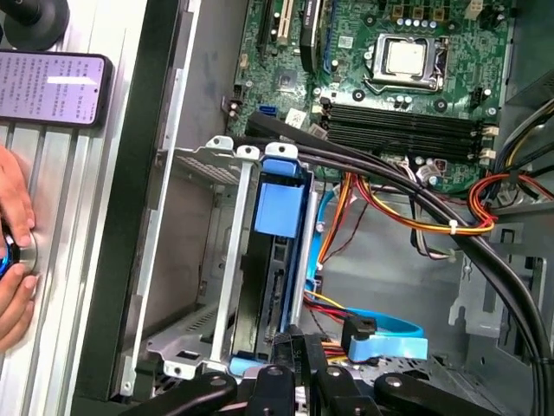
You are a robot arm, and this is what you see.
Operator: I'd like the distance from the camera to the drive cage at (227, 287). Reply in plain English.
Robot: Roughly 7in.
Operator: Can you measure the disk at (279, 217) to the drive cage at (227, 287)? Reply in plain English.
Robot: Around 2in.
Operator: Say the depth of the disk at (279, 217). Reply in plain English.
Robot: 7in from the camera.
Operator: Is the surface at (239, 242) set back farther from the camera than the surface at (372, 22)?
Robot: no
Operator: Tell me which of the surface at (502, 66) and the surface at (135, 372) sits nearer to the lens. Reply in plain English.
Robot: The surface at (135, 372) is the nearer one.
Operator: distance the surface at (135, 372) and the surface at (10, 204)
Reply in plain English.
Robot: Looks like 11in.
